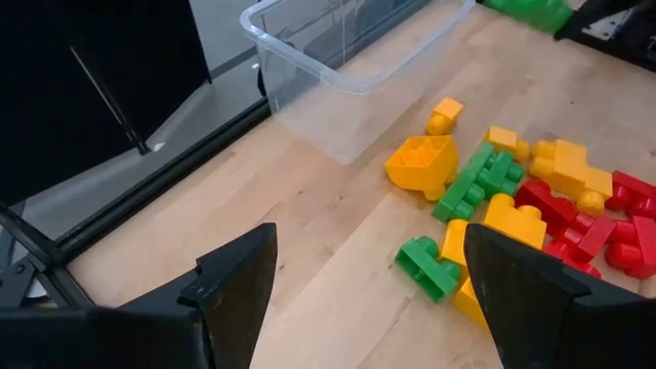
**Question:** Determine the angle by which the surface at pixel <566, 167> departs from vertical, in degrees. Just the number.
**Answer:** 85

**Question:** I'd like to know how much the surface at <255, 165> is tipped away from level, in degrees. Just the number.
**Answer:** 0

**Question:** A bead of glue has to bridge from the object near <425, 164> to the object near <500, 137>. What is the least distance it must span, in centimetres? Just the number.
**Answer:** 7.5

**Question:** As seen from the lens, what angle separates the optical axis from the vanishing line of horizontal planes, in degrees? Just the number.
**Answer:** 55

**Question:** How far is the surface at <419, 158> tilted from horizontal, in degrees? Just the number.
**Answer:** 34

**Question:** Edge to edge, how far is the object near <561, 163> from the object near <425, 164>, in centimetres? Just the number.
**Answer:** 10.7

